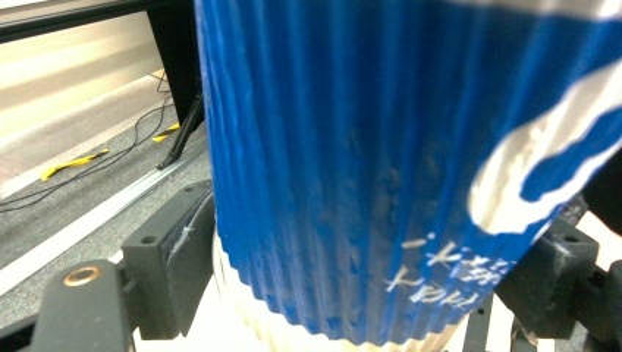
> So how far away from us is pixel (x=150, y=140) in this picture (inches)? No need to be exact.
approx. 68 inches
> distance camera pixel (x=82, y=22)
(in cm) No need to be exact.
approx. 95 centimeters
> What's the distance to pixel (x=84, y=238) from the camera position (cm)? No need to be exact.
approx. 120 centimeters
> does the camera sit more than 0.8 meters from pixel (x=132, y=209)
yes
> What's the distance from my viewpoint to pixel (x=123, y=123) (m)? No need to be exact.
approx. 1.81 meters
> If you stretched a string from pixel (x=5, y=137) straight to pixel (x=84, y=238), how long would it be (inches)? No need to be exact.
approx. 28 inches
